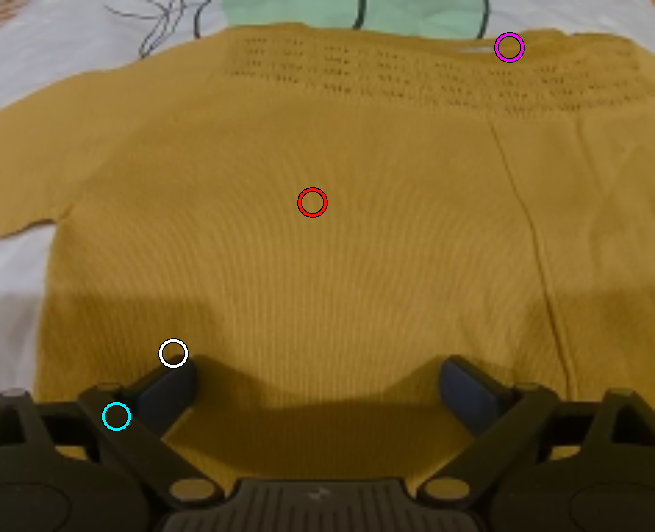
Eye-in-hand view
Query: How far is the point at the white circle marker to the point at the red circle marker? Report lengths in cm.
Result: About 7.8 centimeters
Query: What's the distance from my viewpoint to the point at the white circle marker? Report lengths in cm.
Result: About 13.6 centimeters
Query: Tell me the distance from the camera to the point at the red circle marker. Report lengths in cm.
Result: About 16.9 centimeters
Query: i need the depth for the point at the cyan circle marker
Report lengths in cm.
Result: About 8.0 centimeters
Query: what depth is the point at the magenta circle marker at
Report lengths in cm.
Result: About 22.8 centimeters
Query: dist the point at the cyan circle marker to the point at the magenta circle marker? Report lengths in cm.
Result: About 27.4 centimeters
